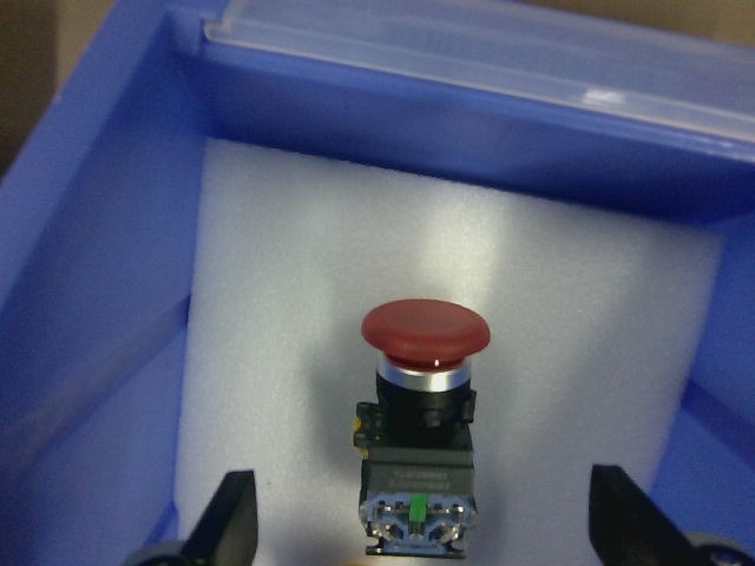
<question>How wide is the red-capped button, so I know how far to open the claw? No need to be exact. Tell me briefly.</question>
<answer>0.04 meters wide.</answer>
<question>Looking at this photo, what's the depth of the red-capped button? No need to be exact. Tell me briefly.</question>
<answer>0.16 meters from the camera.</answer>
